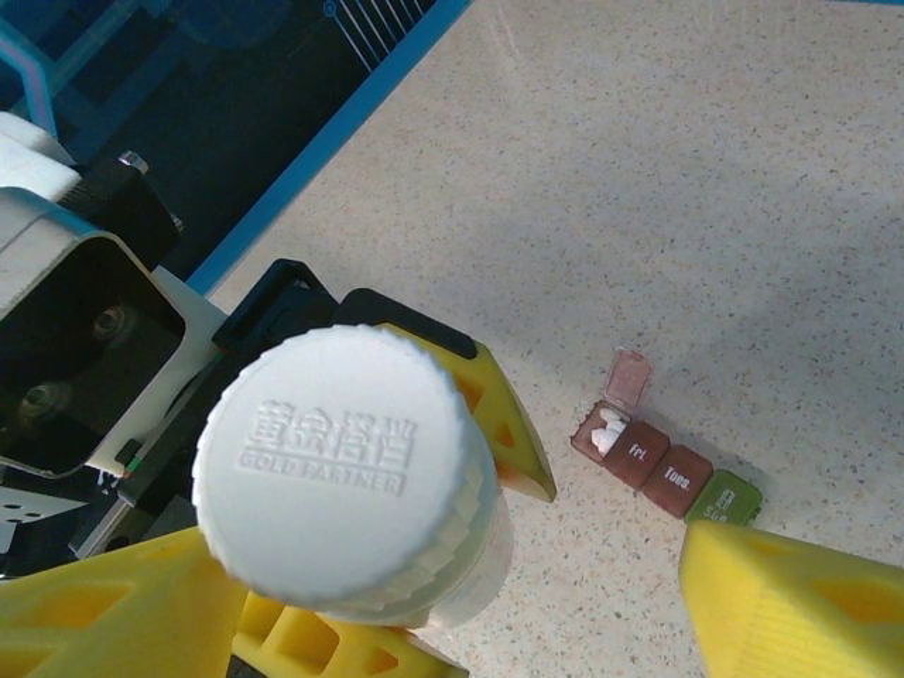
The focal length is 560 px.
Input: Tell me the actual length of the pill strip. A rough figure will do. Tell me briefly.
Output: I'd say 113 mm.
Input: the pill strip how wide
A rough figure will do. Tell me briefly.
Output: It measures about 40 mm.
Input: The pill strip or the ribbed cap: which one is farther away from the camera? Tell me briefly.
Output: I'd go with the pill strip.
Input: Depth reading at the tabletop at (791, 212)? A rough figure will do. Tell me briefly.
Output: Maybe 402 mm.
